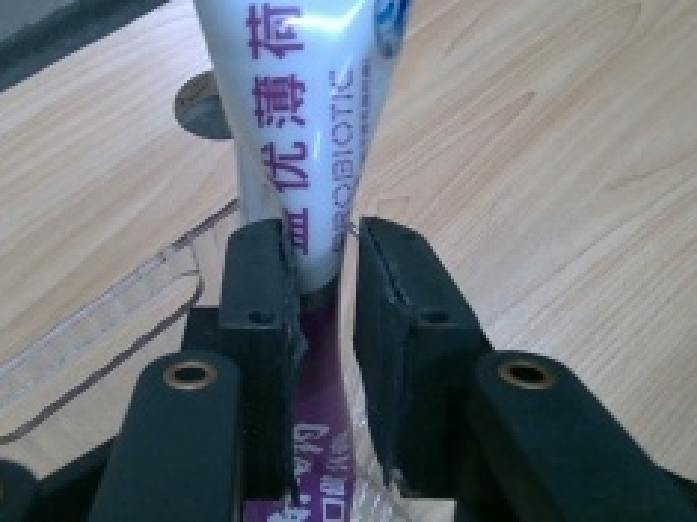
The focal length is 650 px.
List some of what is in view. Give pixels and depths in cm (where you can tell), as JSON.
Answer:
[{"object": "wooden table", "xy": [662, 179], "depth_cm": 29.9}, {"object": "clear plastic container", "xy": [72, 357]}]

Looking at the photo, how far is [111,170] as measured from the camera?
281 mm

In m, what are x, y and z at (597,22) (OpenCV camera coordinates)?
(0.130, -0.127, 0.357)

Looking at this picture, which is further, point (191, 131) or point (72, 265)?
point (191, 131)

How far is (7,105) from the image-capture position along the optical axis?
0.978 feet

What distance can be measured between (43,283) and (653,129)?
0.919 ft

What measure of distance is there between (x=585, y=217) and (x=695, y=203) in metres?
0.05

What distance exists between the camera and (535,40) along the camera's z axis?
34.6 centimetres

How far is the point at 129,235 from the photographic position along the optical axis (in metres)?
0.26

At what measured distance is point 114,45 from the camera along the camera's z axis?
327 millimetres

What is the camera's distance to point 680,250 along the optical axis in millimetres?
279

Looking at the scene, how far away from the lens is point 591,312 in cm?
26.0

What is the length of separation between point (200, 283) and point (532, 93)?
241mm

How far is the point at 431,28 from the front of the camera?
0.35 m

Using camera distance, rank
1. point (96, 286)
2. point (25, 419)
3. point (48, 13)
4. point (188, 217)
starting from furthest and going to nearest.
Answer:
point (48, 13)
point (188, 217)
point (96, 286)
point (25, 419)

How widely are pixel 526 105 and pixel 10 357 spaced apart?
25.4 centimetres

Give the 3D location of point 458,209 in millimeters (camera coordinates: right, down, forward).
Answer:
(45, -22, 282)

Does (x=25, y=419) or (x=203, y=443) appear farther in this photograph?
(x=25, y=419)
